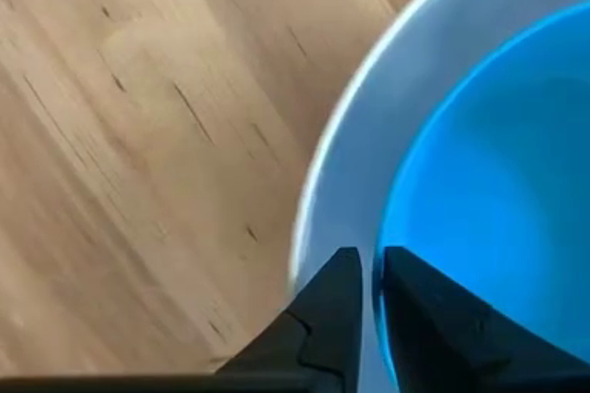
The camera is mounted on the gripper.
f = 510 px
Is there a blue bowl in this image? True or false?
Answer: true
